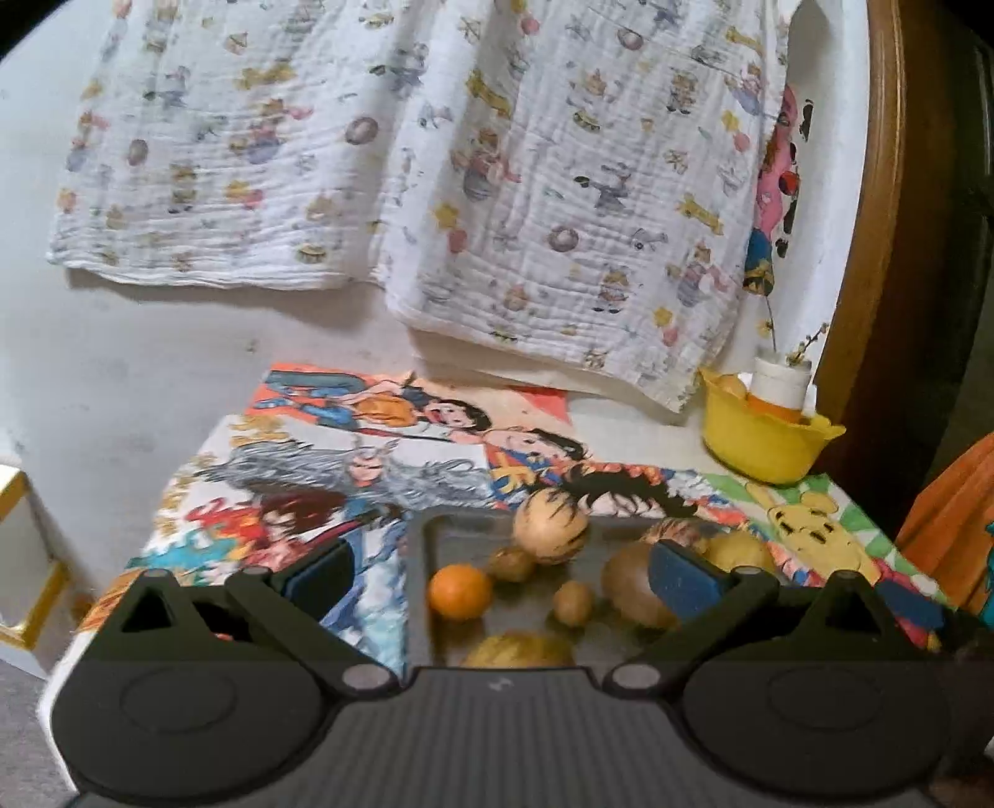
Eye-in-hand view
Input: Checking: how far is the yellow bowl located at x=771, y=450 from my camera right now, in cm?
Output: 49.4 centimeters
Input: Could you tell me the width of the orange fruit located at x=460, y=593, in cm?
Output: 3.6 centimeters
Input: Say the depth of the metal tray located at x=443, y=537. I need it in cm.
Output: 32.3 centimeters
